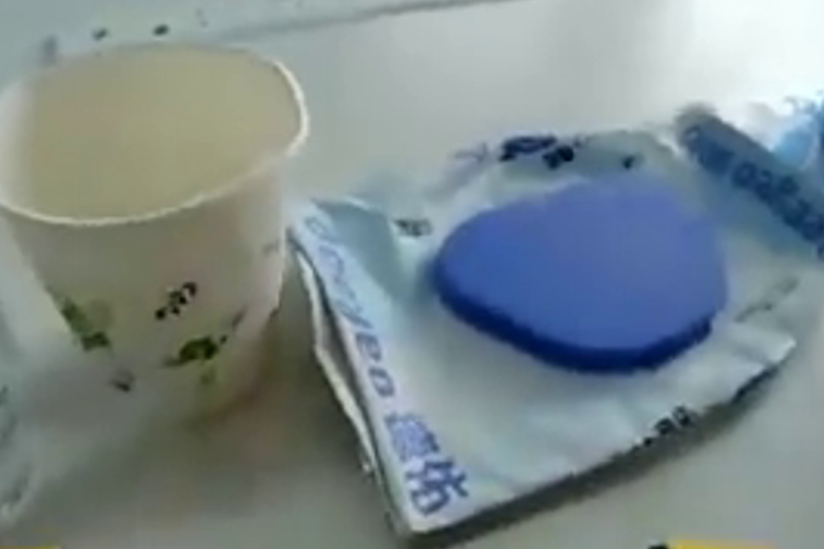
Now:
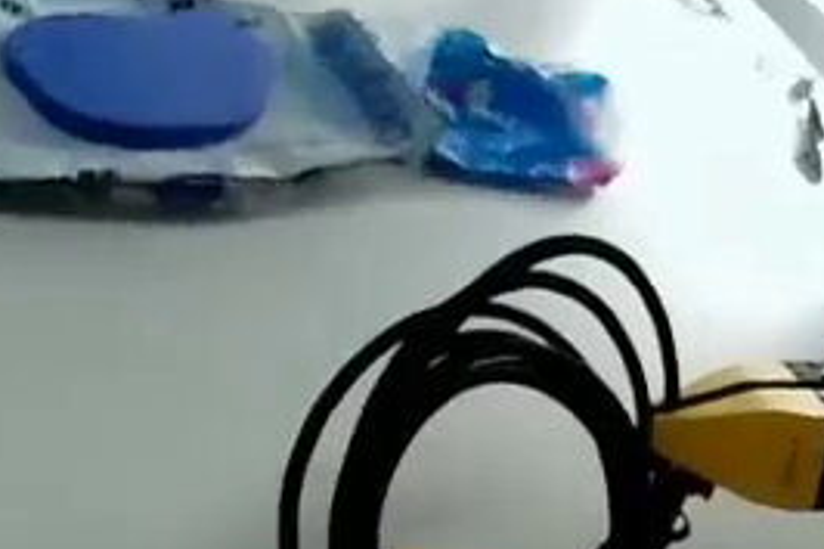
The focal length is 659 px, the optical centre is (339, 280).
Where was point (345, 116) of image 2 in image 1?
[792, 241]
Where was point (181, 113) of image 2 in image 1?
[680, 306]
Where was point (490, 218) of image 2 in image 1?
out of view
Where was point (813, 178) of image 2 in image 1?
out of view
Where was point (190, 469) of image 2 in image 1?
out of view
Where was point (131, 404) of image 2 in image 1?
out of view
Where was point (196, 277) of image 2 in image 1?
[771, 481]
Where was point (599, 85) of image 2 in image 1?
out of view
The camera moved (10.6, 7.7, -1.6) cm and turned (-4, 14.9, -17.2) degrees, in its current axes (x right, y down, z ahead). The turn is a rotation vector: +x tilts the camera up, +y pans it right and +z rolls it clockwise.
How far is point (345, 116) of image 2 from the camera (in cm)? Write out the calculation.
Match in image 1: (792, 241)
Lens distortion: too large to triangulate
Depth ≈ 26.2 cm
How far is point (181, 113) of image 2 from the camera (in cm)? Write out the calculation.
Match in image 1: (680, 306)
Lens distortion: too large to triangulate
Depth ≈ 22.4 cm
